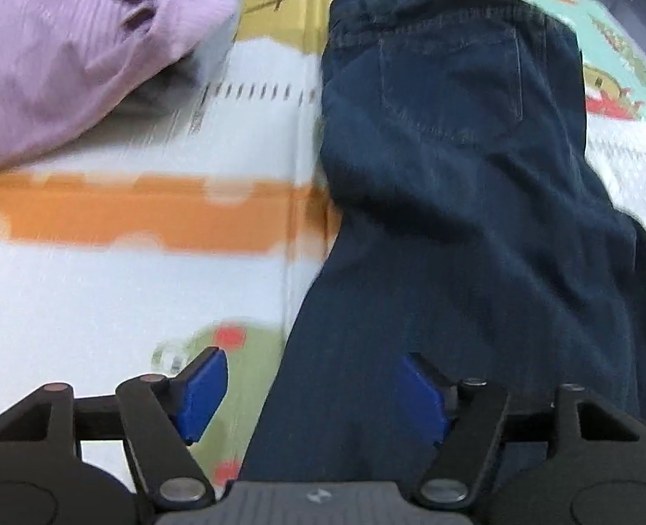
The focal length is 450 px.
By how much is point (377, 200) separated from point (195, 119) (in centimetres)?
18.2

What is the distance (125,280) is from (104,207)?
68 millimetres

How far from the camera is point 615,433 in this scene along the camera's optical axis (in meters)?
0.070

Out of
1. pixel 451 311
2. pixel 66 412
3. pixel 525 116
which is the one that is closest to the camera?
pixel 66 412

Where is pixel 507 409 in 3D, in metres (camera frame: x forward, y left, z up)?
(0.083, -0.038, -0.031)

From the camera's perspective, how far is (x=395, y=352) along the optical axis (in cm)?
26.0

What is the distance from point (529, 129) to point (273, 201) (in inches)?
8.64

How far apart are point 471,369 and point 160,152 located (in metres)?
0.281

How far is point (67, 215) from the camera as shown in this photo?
298mm

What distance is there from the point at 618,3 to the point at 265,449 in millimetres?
2102

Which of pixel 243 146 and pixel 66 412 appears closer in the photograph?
pixel 66 412

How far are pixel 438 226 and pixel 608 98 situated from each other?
0.418 metres

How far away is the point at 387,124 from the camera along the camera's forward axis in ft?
1.106

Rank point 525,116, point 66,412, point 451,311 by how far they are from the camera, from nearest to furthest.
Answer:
point 66,412 < point 451,311 < point 525,116

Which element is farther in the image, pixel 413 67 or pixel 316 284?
pixel 413 67

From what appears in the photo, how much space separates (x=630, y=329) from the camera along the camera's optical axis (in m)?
0.274

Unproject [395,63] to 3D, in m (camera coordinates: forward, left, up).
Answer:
(0.374, -0.066, 0.181)

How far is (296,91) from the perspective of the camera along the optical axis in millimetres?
389

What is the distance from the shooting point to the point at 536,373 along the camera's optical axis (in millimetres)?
239

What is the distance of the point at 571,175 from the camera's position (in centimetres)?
31.8

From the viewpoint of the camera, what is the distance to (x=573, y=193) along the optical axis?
308 mm

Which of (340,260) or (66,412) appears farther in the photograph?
(340,260)

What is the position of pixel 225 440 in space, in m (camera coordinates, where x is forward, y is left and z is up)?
(0.235, 0.055, -0.102)
